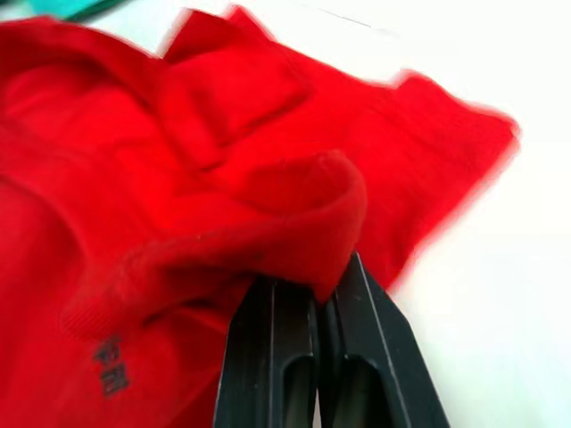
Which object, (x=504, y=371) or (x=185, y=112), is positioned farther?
(x=185, y=112)

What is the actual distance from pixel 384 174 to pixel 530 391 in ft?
0.245

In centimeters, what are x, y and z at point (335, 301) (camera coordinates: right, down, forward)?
(0.8, 1.6, 6.2)

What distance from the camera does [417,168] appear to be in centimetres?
11.4

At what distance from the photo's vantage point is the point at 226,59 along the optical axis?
17.9 centimetres

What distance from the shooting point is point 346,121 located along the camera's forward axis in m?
0.141

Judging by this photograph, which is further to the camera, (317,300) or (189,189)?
(189,189)

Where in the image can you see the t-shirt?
(268, 224)

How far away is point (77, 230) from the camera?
12.3 cm

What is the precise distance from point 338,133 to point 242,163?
1.59 inches

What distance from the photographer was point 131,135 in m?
0.155

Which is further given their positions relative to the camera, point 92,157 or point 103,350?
point 92,157

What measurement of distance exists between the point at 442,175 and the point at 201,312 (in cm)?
8.5

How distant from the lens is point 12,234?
13.4 cm

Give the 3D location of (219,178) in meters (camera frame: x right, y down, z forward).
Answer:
(-0.027, -0.013, 0.139)

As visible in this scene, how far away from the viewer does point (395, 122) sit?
0.129 meters

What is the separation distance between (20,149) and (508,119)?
0.204 meters

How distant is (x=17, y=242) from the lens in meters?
0.132
